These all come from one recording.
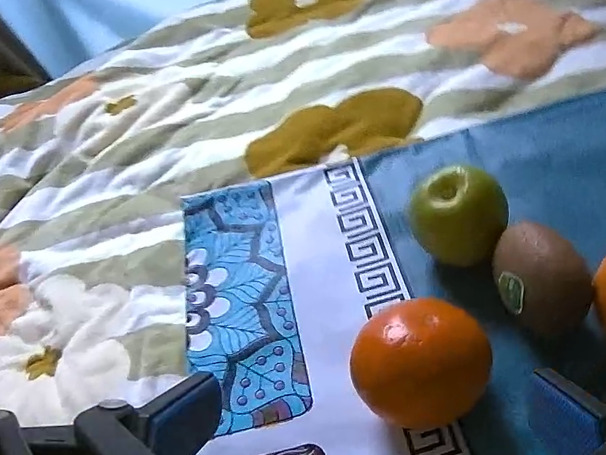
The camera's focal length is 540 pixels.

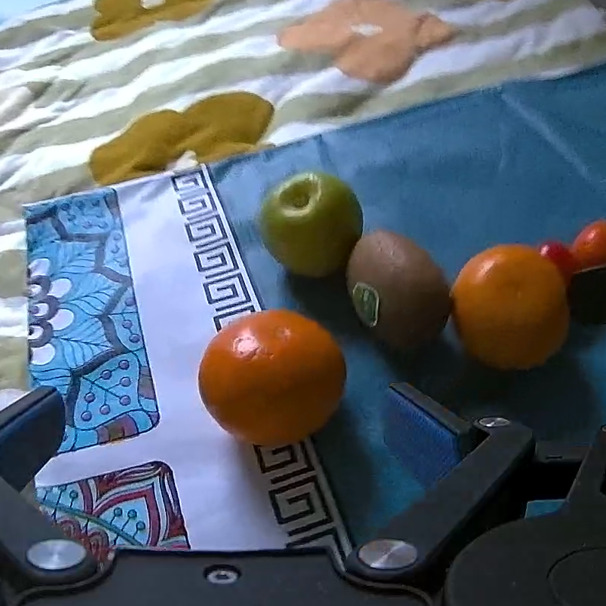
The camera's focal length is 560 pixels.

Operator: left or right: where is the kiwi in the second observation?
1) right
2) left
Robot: 1) right
